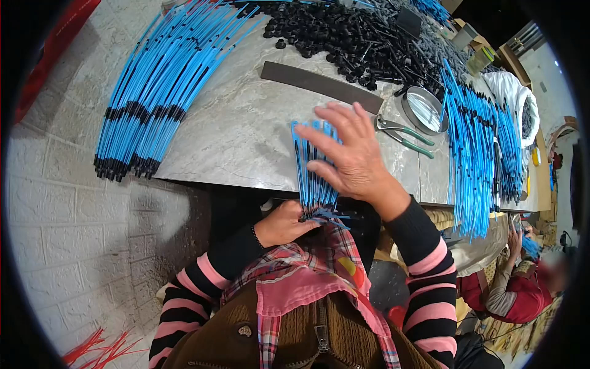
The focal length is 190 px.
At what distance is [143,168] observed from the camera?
26.1 centimetres

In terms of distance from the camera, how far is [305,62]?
0.339 m

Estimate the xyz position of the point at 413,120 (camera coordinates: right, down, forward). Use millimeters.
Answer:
(263, -149, 344)

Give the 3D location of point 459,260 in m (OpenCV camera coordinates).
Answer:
(0.574, 0.258, 0.432)

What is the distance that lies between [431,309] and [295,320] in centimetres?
19.5

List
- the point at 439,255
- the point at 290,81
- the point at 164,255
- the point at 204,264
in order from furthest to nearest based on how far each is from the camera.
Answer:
the point at 164,255
the point at 290,81
the point at 204,264
the point at 439,255

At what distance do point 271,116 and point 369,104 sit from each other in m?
0.191

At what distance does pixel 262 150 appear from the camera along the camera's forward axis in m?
0.306

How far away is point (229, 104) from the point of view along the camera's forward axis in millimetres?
313

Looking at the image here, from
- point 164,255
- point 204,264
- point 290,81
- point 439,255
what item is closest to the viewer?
point 439,255

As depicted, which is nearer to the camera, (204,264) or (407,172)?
(204,264)

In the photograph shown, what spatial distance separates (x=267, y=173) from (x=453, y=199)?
0.419 meters

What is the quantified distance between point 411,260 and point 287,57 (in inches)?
18.11

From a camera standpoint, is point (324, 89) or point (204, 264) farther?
point (324, 89)

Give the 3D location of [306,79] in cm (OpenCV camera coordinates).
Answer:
(2.1, -20.5, 31.7)

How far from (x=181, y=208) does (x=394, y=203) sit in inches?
30.46

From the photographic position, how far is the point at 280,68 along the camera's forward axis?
1.032 ft

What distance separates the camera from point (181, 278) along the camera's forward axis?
0.839 ft

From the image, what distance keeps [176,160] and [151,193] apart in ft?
1.019

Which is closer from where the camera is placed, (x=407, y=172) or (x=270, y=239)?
(x=270, y=239)

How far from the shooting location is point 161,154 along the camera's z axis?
0.276 m

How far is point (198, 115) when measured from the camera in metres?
0.305

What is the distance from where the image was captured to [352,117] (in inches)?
9.06
